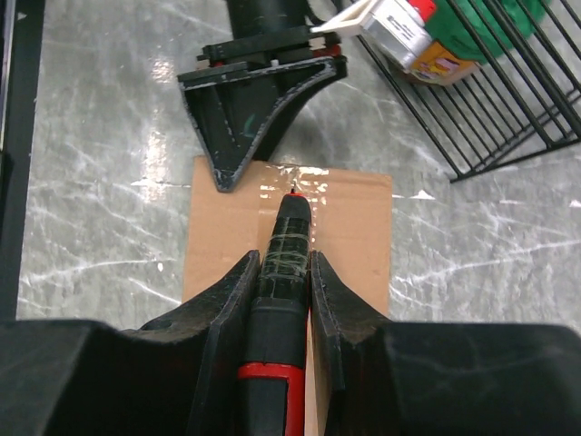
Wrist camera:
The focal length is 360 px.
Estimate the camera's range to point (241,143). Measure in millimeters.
252 millimetres

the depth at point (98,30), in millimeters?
375 millimetres

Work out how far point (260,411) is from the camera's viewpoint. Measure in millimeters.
97 millimetres

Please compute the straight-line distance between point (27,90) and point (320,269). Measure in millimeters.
399 millimetres

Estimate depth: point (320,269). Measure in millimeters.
126 millimetres

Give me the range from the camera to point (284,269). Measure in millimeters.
128 millimetres

